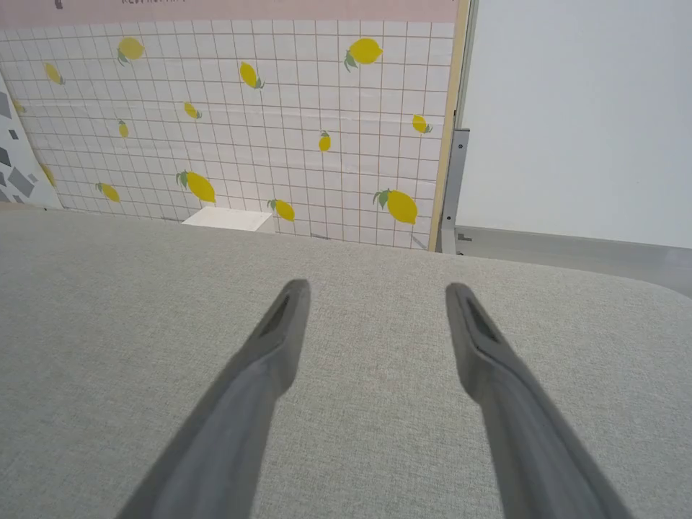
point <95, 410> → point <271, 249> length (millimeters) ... 236
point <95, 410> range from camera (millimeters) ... 250
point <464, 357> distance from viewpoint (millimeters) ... 87
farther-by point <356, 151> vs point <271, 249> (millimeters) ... 429
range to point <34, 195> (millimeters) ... 1234
